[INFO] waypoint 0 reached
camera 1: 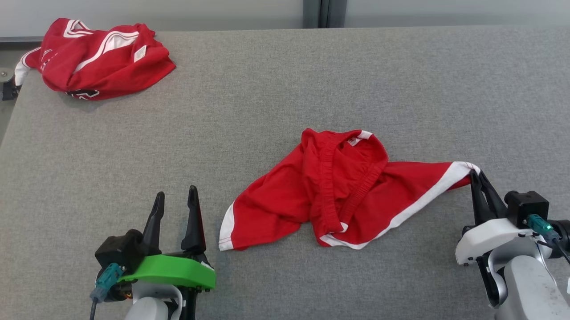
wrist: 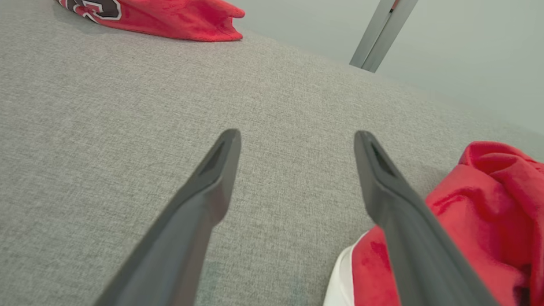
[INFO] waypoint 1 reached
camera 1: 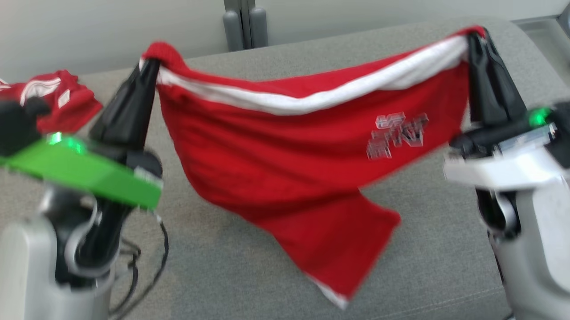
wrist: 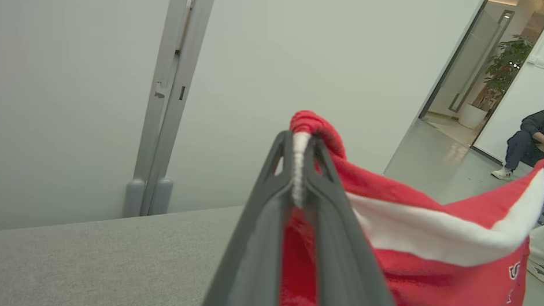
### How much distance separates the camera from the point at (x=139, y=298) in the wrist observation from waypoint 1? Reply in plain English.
Depth: 35.3 centimetres.

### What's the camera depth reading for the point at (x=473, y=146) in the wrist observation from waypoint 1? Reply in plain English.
The point at (x=473, y=146) in the wrist observation from waypoint 1 sits about 369.9 centimetres away.

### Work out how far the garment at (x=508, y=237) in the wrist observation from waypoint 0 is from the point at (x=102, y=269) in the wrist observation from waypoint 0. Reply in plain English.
~23.8 centimetres

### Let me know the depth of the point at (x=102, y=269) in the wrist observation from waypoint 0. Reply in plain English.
It's roughly 14.6 centimetres from the lens.

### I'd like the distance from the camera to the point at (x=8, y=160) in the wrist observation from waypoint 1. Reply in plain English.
Roughly 56.6 centimetres from the viewpoint.

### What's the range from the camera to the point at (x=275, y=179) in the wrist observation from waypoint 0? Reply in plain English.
I'd estimate 20.4 centimetres.

